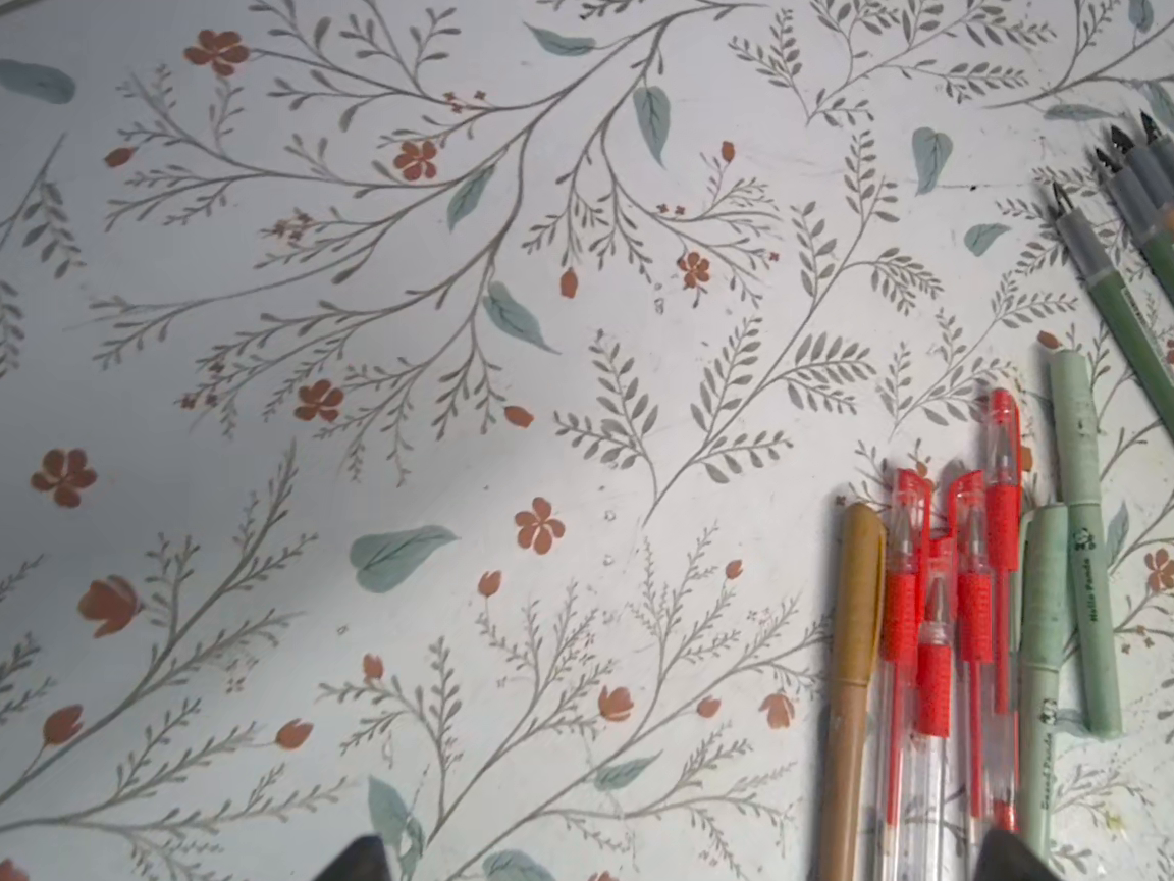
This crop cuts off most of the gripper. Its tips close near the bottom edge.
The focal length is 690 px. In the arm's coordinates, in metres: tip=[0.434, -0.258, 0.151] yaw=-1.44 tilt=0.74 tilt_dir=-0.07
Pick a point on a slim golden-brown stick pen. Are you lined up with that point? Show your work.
Slim golden-brown stick pen: at (857, 596)
Where the gripper would land if it went straight down: (605, 753)
Error right in the image: about 0.083 m
Error up in the image: about 0.047 m
Image right, in the arm's axes = (cos(yaw), sin(yaw)) = (cos(-1.44), sin(-1.44)) = (0.130, -0.991)
Image up, in the arm's axes = (-sin(yaw), cos(yaw)) = (0.991, 0.130)
Move = error right * image right + error up * image up = 0.083 * (0.130, -0.991) + 0.047 * (0.991, 0.130) = (0.057, -0.076) m
New position = tip + move = (0.434, -0.258) + (0.057, -0.076) = (0.491, -0.334) m
Distance to move = sqrt(0.057^2 + (-0.076)^2) = 0.095 m
Lined up (within 0.02 m)? 0.095 >= 0.02, so no
